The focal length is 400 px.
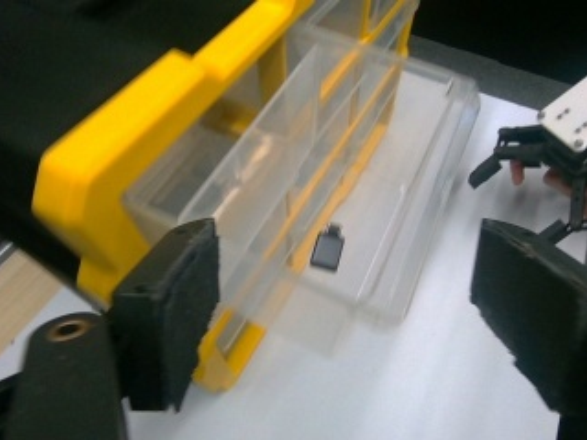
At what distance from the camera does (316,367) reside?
0.39m

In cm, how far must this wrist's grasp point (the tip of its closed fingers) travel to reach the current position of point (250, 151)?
7.1

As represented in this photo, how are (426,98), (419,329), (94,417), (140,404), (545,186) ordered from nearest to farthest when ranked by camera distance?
(94,417)
(140,404)
(426,98)
(419,329)
(545,186)

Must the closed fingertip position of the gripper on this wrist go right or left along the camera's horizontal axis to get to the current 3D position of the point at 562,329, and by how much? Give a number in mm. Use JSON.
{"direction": "right", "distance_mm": 33}

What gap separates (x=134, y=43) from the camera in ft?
0.49

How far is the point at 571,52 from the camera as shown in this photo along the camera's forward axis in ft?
4.08

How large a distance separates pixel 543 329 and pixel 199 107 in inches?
4.99

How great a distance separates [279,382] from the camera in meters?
0.38

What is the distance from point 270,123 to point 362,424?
30.6 centimetres

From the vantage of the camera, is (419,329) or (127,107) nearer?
(127,107)

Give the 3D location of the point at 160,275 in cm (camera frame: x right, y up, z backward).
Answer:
(-2.4, -1.0, -7.2)

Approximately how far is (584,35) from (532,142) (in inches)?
44.40

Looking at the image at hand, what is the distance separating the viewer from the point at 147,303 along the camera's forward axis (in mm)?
67

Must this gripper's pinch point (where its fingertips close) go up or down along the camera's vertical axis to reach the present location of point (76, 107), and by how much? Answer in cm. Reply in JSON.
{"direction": "up", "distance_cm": 4.4}

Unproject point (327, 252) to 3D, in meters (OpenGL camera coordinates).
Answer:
(0.038, -0.036, -0.445)

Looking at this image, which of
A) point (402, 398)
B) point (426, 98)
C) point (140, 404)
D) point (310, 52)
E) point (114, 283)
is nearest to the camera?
point (140, 404)

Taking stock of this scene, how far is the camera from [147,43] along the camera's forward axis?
148 mm

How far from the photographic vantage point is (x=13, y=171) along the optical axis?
12.5 centimetres

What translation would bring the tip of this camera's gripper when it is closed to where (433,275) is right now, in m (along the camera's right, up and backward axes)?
(0.143, -0.055, -0.327)

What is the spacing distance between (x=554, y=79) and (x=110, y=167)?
1.61 metres

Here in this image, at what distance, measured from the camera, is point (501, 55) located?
135.8 centimetres

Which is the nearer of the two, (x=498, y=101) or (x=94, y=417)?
(x=94, y=417)

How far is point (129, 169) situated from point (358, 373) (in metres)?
0.33

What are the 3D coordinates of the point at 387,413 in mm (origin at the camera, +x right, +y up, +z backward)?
(88, -181, -366)

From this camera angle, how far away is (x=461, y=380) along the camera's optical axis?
380mm

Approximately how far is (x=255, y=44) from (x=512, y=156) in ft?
1.19

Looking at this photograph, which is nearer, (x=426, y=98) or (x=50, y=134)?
(x=50, y=134)
